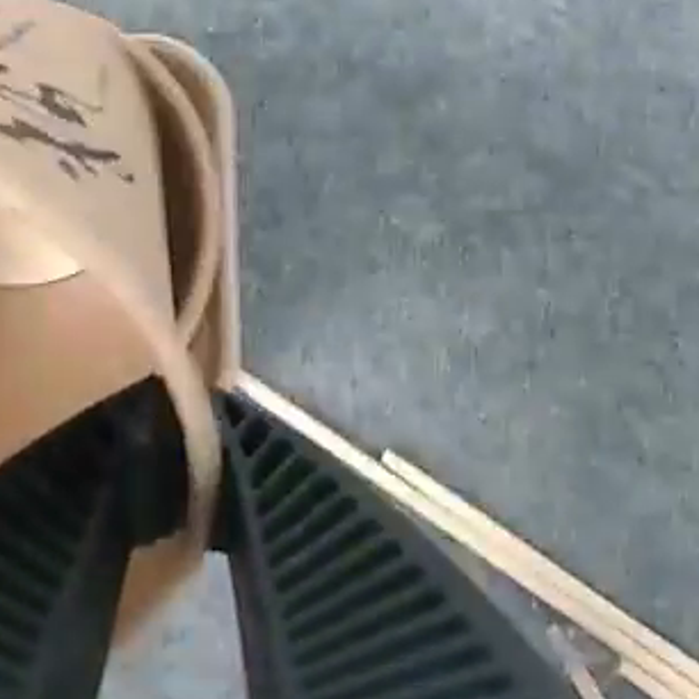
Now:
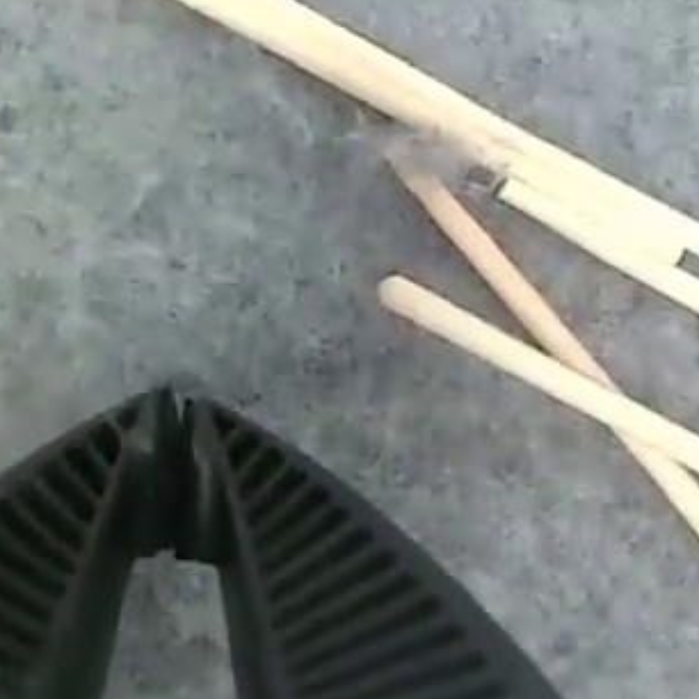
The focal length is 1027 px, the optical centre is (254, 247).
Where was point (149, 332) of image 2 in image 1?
out of view
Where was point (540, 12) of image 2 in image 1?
[674, 533]
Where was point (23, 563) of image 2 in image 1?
on the gripper
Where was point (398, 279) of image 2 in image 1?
out of view
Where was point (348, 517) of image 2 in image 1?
on the gripper
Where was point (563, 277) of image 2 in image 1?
out of view
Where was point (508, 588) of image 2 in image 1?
out of view
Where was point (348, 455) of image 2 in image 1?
out of view
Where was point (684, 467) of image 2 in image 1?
out of view
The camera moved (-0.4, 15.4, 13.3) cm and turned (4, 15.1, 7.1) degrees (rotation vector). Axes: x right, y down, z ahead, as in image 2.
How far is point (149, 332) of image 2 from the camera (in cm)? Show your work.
In image 1: out of view, so can't triangulate
Depth by eye ≈ 17.3 cm
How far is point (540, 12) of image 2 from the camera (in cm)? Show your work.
In image 1: (674, 533)
Lens distortion: small
With the camera's turn undone = (674, 533) rotated by (-4, -15.1, -7.1) degrees = (422, 553)
Shift in y = 553 - 12 = 541 px
Pixels from centre = 553 - 247 = 306 px
Depth = (focal length × move down - pixels from centre × move ahead) / shift = (1027 × 15.4 - 306 × 13.3) / 541 = (15815.8 - 4069.8) / 541 = 11746 / 541 = 21.7 cm
